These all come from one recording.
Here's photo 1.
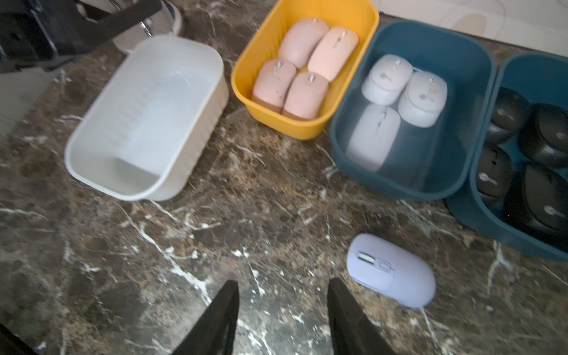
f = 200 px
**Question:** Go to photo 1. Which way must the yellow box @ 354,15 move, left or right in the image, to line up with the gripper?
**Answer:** left

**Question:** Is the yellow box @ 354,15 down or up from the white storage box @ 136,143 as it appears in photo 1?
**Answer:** up

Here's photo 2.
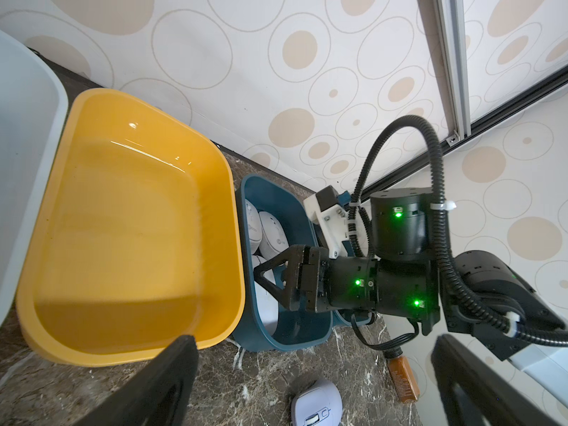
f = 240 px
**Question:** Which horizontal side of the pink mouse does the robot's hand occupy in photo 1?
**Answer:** left

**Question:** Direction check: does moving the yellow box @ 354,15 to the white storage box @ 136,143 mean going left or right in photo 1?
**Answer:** left

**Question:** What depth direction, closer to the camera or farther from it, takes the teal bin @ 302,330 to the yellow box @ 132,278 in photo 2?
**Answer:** closer

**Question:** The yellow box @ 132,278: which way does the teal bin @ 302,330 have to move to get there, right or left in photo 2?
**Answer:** left

